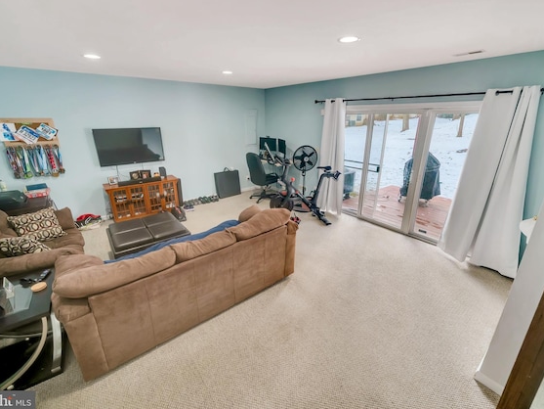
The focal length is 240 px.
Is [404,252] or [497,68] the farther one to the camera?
[404,252]

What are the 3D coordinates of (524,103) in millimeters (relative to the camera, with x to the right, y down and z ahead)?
(2387, -953, 2181)

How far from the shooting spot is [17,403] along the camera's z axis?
127 cm

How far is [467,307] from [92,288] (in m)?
3.00

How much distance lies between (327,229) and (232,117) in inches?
122

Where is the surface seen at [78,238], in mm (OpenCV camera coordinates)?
(-2166, 378, 2792)

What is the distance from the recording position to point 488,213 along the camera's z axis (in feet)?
8.50

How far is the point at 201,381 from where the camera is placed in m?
1.62

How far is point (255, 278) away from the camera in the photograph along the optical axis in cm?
227

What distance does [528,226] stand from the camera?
1967 mm

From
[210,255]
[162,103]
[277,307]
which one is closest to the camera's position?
[210,255]

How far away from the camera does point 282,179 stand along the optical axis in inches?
185

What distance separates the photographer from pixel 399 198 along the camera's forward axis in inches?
166

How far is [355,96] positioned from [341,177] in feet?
4.25

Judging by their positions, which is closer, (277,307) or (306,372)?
(306,372)

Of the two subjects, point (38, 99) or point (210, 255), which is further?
point (38, 99)

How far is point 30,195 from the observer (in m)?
3.38

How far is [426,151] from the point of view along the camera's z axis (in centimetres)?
312

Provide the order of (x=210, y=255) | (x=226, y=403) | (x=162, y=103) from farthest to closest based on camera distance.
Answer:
(x=162, y=103)
(x=210, y=255)
(x=226, y=403)

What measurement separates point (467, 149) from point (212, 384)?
3441mm

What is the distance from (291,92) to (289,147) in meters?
1.07

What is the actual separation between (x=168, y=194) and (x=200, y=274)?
9.60 feet

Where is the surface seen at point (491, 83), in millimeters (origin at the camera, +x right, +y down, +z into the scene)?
(2310, -1266, 2441)
